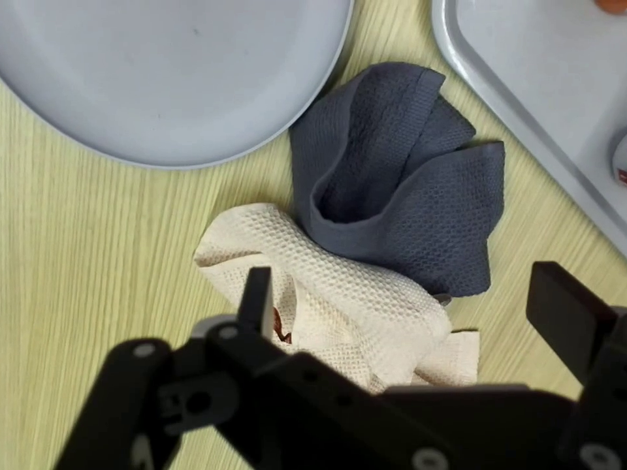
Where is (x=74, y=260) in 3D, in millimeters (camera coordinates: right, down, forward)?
(-207, 22, 412)

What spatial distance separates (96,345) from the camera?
1.481ft

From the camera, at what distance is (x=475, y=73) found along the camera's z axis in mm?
334

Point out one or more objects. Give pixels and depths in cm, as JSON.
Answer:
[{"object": "grey tray", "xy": [574, 78], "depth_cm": 35.0}, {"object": "folded dark blue-grey cloth", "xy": [412, 209], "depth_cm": 36.0}, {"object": "crumpled cream cloth", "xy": [360, 306], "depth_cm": 34.7}, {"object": "round light-grey plate", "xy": [163, 78], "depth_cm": 34.4}]

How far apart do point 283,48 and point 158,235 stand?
18.5 centimetres

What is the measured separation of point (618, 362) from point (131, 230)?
1.229 ft

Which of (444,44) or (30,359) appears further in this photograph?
(30,359)

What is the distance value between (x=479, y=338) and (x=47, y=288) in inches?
15.66

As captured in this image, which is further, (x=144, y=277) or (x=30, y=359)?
(x=30, y=359)

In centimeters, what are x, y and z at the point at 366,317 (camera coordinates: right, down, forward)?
(3.9, 6.1, 35.1)

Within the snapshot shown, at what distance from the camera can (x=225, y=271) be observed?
40.1cm

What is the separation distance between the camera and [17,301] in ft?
1.405

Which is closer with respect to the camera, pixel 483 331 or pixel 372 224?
pixel 372 224

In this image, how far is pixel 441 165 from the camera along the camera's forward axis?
1.135ft

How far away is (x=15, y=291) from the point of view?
0.424m

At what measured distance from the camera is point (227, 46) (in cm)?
33.5

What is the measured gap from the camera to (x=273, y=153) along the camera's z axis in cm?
37.3

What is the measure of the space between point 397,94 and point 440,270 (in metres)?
0.137
